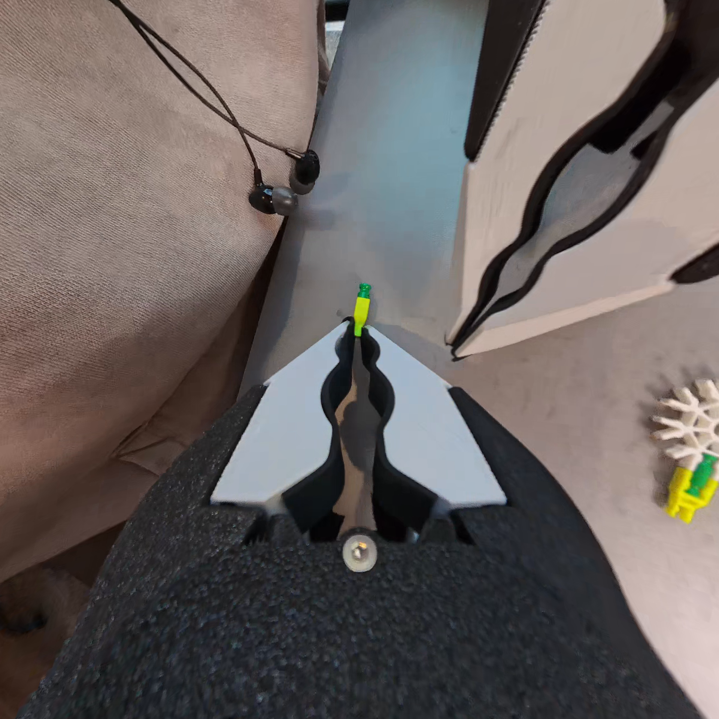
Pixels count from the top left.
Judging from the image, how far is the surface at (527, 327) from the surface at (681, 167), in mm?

roughly 47 mm

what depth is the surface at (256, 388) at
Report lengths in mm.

roughly 96 mm

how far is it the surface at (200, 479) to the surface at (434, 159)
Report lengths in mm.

roughly 172 mm

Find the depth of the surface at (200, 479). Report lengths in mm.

roughly 68 mm

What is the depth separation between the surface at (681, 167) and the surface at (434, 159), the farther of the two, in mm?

roughly 93 mm

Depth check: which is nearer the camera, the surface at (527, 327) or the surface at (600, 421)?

the surface at (527, 327)

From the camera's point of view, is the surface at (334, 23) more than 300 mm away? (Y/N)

N

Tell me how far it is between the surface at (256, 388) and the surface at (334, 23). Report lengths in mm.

roughly 226 mm

